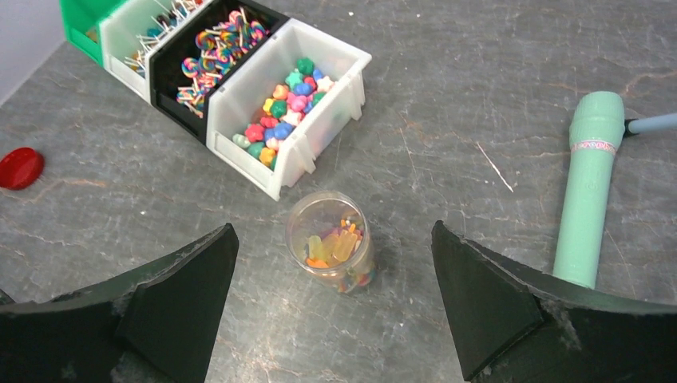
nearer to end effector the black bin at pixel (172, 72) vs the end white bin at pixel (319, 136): The end white bin.
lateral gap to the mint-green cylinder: Right: 0.239 meters.
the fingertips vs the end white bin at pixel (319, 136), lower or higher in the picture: Lower.
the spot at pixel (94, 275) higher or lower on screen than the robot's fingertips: Lower.
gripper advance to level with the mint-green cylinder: 0.126 meters.
